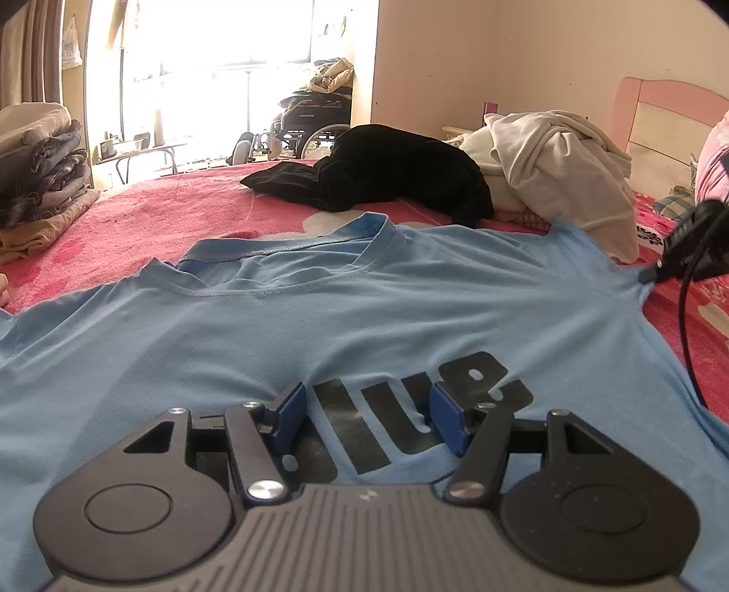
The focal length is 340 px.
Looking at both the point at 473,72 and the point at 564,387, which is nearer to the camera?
the point at 564,387

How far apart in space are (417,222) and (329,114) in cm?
172.6

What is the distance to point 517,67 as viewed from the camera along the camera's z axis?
4.422 feet

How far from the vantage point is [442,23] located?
1.259 m

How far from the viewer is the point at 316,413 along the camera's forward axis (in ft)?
0.477

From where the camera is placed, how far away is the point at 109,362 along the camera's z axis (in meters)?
0.154

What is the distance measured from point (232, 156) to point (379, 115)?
103.8 cm

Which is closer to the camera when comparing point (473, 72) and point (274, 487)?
point (274, 487)

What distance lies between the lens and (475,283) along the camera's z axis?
0.821 feet

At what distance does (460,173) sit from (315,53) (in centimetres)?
297.7

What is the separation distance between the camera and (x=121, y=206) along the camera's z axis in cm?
40.9

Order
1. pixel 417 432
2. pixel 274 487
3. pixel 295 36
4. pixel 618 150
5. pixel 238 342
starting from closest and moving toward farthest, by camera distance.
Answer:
pixel 274 487 → pixel 417 432 → pixel 238 342 → pixel 618 150 → pixel 295 36

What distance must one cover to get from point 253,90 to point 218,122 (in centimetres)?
41.6

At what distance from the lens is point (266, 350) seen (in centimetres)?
17.7

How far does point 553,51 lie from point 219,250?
1838 mm

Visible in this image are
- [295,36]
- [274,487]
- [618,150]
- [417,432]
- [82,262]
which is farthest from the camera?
[295,36]

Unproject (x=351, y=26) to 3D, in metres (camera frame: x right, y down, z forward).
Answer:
(-0.108, -1.967, 1.746)

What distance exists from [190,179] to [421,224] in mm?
420

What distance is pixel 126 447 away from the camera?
2.64 inches

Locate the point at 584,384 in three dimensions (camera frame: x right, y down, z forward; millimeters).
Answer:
(119, 39, 158)

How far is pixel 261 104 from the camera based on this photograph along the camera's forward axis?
2509mm

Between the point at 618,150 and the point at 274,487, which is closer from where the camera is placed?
the point at 274,487

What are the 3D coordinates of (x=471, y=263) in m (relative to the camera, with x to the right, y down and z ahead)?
(0.084, -0.039, 0.264)
